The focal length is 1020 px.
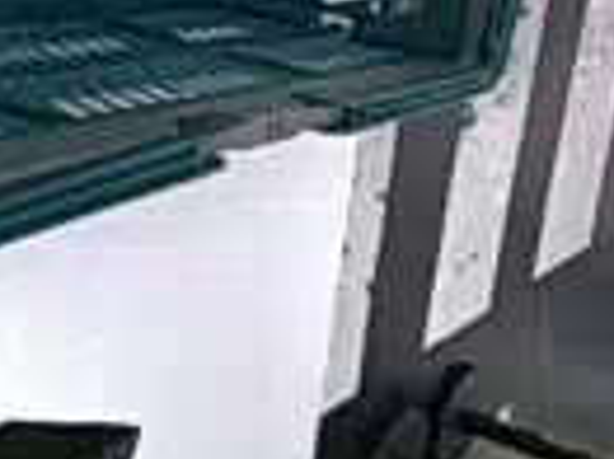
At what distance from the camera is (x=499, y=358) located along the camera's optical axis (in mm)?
3277

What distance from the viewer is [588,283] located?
12.793 feet

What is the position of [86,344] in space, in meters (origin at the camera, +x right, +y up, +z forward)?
(-0.102, -0.054, 0.518)

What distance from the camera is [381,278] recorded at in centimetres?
242.5

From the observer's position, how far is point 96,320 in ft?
1.704

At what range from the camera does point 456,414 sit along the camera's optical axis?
302.0 cm

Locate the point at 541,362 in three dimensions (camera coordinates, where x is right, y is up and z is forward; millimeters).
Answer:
(867, -495, 3692)

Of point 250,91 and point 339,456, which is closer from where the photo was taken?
point 250,91

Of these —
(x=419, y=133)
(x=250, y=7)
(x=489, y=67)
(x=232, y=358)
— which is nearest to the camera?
(x=489, y=67)

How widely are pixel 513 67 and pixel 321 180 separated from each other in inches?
85.25

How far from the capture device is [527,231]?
3155 mm

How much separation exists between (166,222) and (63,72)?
0.633ft

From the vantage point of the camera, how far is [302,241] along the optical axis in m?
0.645

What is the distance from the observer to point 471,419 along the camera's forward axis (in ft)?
9.940

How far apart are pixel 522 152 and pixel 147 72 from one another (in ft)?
8.773

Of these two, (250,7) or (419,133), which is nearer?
(250,7)

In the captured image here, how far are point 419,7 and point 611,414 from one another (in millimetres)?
4764

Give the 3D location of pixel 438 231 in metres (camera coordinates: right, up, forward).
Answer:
(0.344, -0.006, 2.612)

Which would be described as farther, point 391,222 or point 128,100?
point 391,222

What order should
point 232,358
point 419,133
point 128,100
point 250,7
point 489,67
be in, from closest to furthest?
point 128,100, point 489,67, point 250,7, point 232,358, point 419,133

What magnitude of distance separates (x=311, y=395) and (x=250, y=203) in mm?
177

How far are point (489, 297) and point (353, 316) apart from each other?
0.802 m

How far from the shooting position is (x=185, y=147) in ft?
0.935
